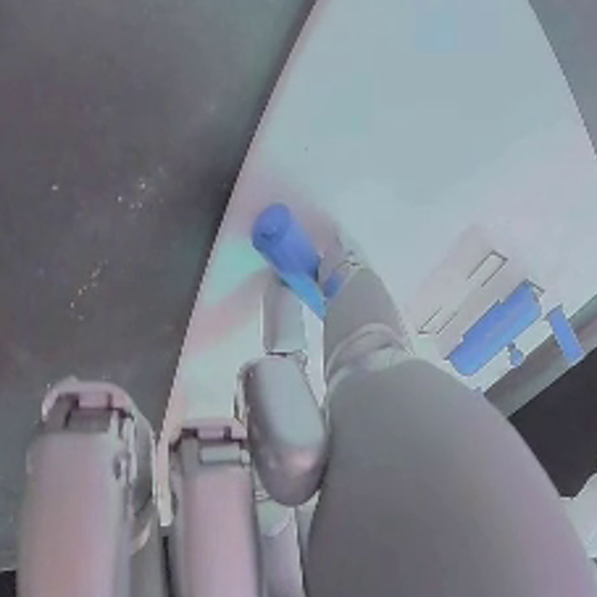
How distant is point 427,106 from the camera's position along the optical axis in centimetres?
10.6

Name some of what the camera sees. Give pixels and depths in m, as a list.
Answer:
- small blue peg [290, 248]: 0.118 m

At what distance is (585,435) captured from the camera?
0.58m

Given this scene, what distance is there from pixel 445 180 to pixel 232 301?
9.1 cm

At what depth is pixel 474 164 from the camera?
129mm

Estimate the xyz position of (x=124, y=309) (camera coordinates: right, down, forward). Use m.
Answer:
(-0.065, 0.001, 0.128)

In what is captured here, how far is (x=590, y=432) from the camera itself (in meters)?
0.57

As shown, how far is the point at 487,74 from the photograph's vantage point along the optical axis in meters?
0.10

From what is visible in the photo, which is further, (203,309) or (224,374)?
(224,374)

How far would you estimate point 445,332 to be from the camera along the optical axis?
19.2 cm

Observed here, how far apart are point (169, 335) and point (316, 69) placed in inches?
3.99

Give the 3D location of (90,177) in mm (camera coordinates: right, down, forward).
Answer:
(-58, -28, 91)

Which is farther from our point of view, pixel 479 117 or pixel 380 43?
pixel 479 117

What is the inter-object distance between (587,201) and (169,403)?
0.855 ft

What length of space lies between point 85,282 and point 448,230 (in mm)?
147

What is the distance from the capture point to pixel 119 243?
109mm

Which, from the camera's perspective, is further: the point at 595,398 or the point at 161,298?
the point at 595,398

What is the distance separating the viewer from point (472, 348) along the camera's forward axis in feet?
0.64
